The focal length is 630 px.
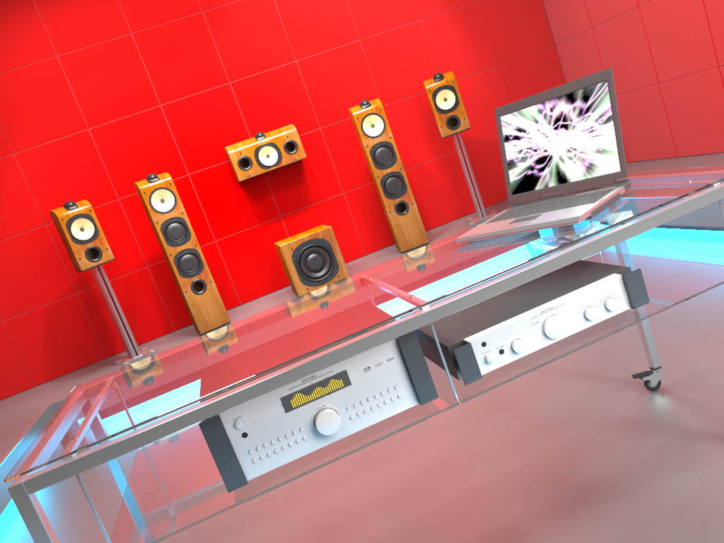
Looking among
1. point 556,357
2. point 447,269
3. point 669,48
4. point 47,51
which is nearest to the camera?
point 556,357

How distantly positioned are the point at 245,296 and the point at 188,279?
70 centimetres

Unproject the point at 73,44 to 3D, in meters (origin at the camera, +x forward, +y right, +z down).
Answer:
(4.15, -1.91, -1.50)

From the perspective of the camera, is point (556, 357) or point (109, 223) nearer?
point (556, 357)

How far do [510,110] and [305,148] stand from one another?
3.02m

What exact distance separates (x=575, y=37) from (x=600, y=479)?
393 centimetres

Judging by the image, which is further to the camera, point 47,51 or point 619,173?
point 47,51

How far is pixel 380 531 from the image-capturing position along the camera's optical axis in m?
1.74

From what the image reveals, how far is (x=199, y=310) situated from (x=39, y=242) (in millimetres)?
1250

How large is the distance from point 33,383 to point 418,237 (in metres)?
2.83

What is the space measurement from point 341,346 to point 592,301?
54 centimetres

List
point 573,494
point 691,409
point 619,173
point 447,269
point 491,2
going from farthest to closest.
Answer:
point 491,2
point 691,409
point 573,494
point 619,173
point 447,269

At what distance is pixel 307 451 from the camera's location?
1183mm

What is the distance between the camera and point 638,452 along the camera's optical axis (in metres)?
1.67

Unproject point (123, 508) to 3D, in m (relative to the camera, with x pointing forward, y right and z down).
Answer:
(1.28, -0.49, 0.48)

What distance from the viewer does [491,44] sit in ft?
15.8

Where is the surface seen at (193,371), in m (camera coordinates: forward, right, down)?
(1.28, -0.34, 0.20)

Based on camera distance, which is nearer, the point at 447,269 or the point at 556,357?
the point at 556,357

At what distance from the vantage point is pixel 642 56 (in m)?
4.11

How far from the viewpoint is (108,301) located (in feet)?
12.7

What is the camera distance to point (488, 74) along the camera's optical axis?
483 cm

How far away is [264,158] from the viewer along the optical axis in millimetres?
4302

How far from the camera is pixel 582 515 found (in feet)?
4.96
